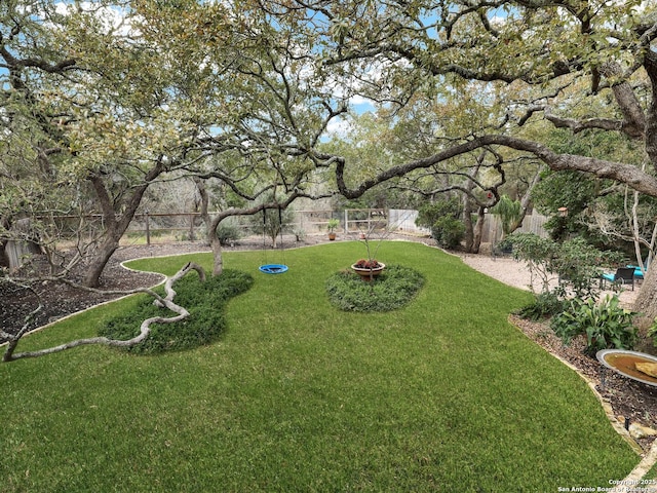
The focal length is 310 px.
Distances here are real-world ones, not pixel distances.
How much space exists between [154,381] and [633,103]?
5.76m

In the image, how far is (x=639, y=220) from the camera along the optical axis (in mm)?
6598

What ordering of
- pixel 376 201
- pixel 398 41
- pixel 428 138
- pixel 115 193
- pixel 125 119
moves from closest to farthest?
1. pixel 398 41
2. pixel 125 119
3. pixel 115 193
4. pixel 428 138
5. pixel 376 201

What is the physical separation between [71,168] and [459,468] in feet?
15.8

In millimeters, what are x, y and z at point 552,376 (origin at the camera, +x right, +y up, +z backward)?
(2289, -1325, -3174)

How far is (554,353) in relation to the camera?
3676mm

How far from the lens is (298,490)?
202 centimetres

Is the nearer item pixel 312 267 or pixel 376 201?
pixel 312 267

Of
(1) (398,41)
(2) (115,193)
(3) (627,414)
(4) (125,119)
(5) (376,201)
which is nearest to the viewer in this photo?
(3) (627,414)

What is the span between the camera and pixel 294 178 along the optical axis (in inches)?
218

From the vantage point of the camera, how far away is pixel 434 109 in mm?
8664

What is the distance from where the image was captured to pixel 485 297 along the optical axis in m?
5.59

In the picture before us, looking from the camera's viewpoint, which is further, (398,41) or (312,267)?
(312,267)

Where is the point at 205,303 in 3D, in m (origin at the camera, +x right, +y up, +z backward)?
(-1.99, -0.93, -5.05)

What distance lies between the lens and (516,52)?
3.04 meters

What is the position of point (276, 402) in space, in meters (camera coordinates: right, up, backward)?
(-0.48, -1.45, -2.90)

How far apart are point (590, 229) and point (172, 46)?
9.23m

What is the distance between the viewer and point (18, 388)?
3137mm

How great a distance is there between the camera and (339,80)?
14.1 ft

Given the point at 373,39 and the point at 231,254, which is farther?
the point at 231,254

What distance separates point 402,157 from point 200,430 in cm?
854

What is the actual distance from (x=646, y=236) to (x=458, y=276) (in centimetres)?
497

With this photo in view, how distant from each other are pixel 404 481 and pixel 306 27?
4.40 metres
